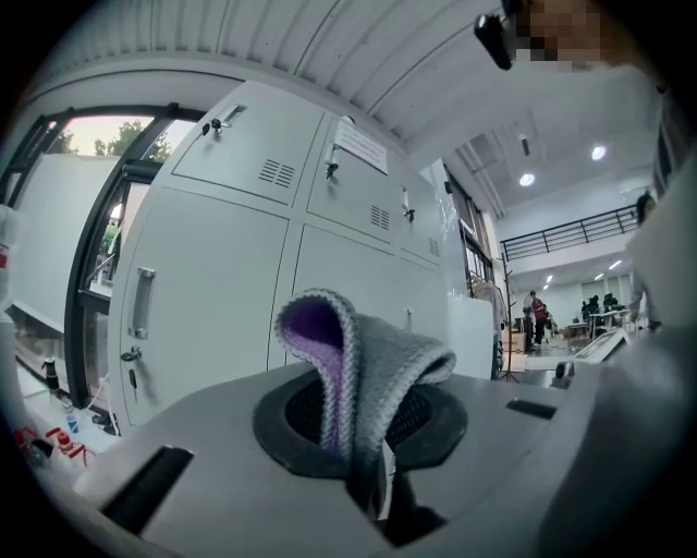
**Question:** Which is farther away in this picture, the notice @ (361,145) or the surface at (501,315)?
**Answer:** The surface at (501,315).

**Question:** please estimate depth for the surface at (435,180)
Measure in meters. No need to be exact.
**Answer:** 1.96 meters.

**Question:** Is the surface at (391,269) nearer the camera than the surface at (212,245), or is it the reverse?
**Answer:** The surface at (212,245).

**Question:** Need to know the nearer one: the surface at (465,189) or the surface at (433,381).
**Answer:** The surface at (433,381).

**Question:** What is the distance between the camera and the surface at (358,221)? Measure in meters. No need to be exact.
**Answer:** 0.40 meters.

